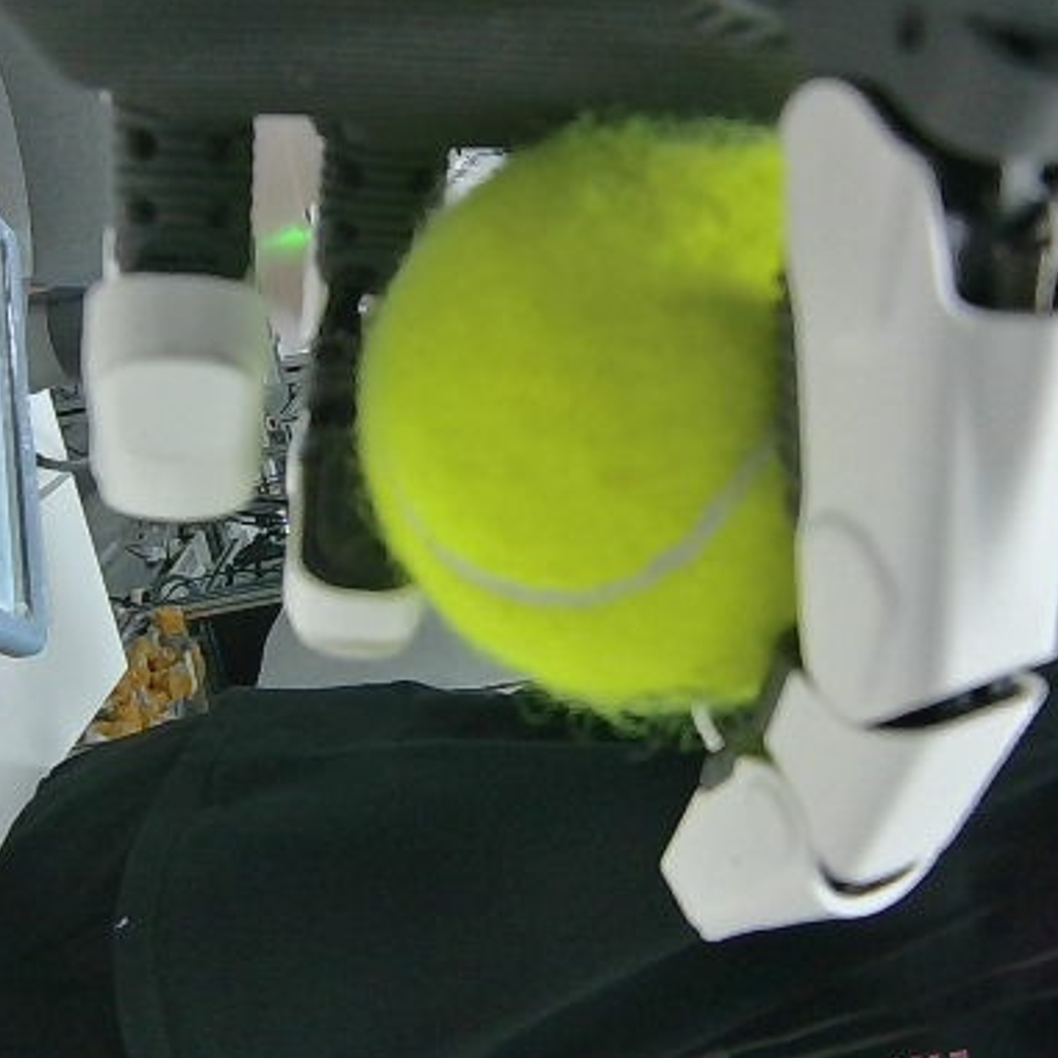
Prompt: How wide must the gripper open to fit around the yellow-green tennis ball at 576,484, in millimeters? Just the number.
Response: 37

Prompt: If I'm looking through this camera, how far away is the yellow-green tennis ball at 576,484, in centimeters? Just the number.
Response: 10.8

